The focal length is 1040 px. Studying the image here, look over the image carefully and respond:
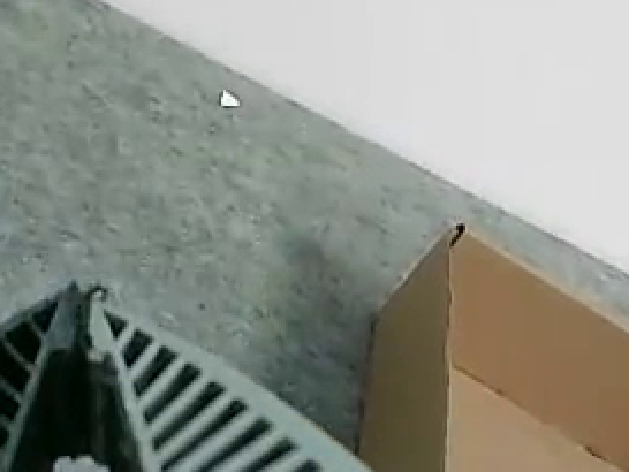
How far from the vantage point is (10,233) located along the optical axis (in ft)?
1.030

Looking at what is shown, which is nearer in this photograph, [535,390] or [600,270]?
[535,390]

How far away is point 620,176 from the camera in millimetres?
527

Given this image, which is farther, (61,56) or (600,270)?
(600,270)

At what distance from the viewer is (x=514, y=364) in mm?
392

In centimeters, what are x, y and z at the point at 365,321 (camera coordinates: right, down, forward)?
(1.8, 3.1, 39.1)

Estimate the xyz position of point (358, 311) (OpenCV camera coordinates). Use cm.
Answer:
(1.6, 2.8, 39.2)

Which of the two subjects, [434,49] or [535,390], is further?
[434,49]

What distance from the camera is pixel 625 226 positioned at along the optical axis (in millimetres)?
545

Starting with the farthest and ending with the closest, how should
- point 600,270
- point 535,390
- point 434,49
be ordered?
point 600,270
point 434,49
point 535,390

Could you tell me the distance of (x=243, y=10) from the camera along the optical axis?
1.537 ft

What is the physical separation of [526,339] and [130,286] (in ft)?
0.473

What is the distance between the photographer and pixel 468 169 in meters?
0.523

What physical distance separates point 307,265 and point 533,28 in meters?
0.165

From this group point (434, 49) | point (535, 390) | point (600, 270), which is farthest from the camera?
point (600, 270)

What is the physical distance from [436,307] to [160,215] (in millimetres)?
100

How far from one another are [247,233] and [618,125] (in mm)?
211

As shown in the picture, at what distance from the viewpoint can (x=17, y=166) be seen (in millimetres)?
339

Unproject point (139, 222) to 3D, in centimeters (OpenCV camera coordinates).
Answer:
(-6.0, -0.4, 35.5)

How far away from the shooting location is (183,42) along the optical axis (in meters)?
0.475

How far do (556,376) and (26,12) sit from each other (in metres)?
0.247

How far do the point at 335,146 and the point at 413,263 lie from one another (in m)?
0.071

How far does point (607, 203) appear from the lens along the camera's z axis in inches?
21.11
